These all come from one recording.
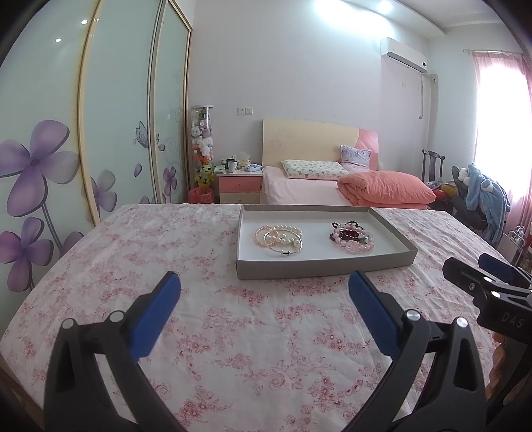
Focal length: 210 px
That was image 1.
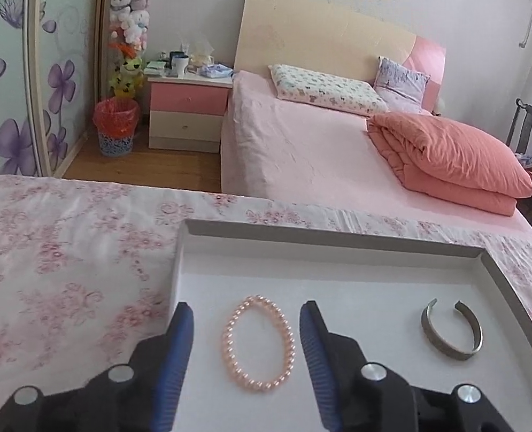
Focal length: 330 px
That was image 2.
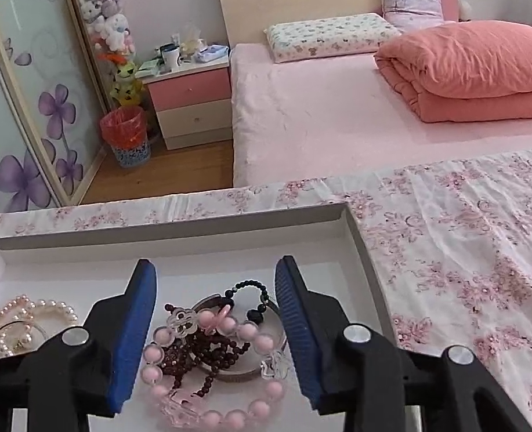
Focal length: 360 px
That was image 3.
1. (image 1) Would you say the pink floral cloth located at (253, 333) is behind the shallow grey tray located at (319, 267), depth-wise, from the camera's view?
No
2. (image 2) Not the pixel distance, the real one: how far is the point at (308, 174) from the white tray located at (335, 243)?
0.81 metres
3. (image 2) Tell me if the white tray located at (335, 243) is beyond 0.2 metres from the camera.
Yes
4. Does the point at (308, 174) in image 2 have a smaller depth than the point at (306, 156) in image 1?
Yes
